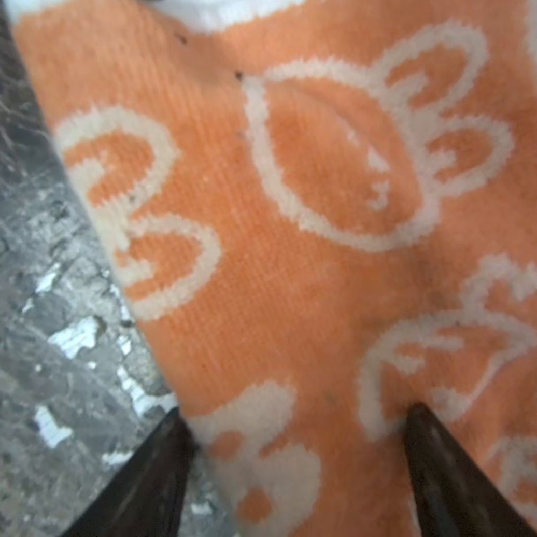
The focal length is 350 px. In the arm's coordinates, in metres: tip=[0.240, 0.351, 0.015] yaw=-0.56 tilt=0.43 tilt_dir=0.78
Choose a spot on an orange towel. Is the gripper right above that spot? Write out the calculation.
Orange towel: pixel (343, 140)
Going straight down, the gripper lands at: (293, 425)
Gap right in the image ≈ 0.009 m
Gap up in the image ≈ 0.069 m
Image right, in the arm's axes = (cos(yaw), sin(yaw)) = (cos(-0.56), sin(-0.56)) = (0.847, -0.531)
Image up, in the arm's axes = (-sin(yaw), cos(yaw)) = (0.531, 0.847)
Move = gap right × image right + gap up × image up = 0.009 × (0.847, -0.531) + 0.069 × (0.531, 0.847) = (0.044, 0.054) m
New position = tip + move = (0.240, 0.351) + (0.044, 0.054) = (0.284, 0.405) m
Length of the move = √(0.044² + 0.054²) = 0.070 m
Lined up (within 0.02 m)? 0.070 ≥ 0.02, so no
